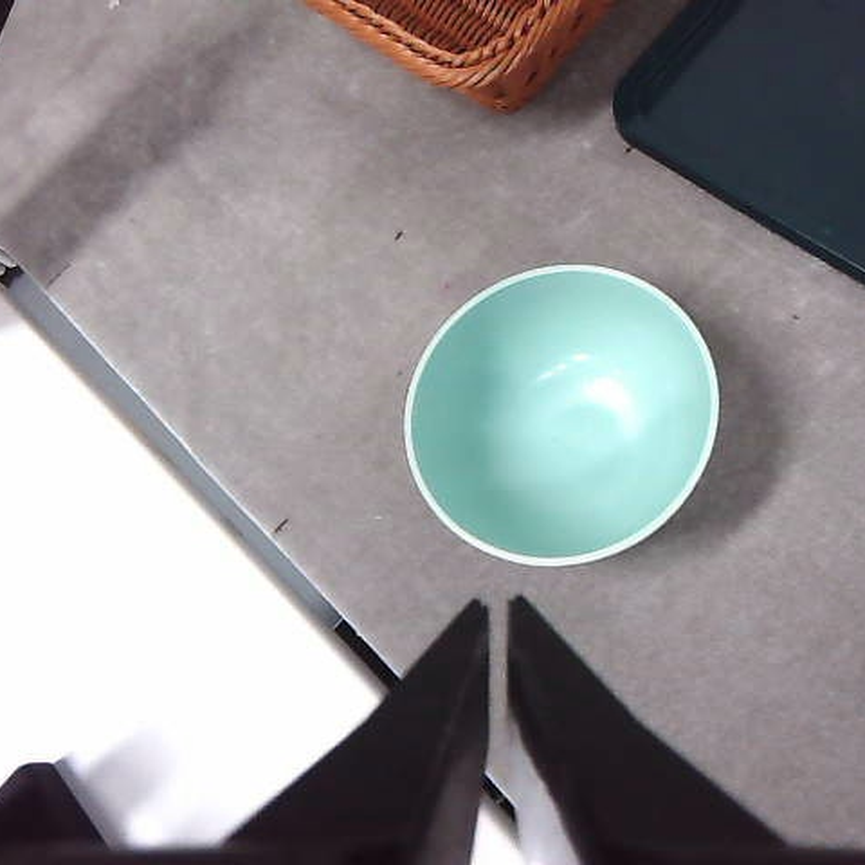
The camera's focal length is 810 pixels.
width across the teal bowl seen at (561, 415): 4.7 inches
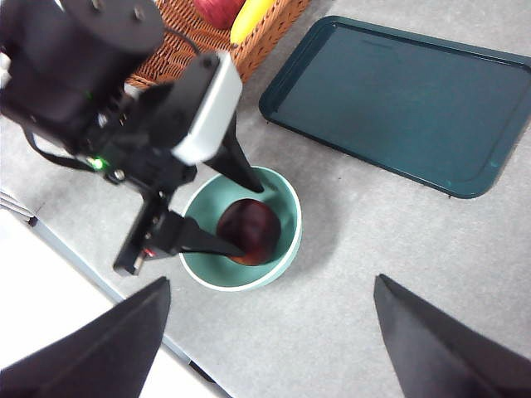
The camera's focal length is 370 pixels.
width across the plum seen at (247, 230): 2.3 inches
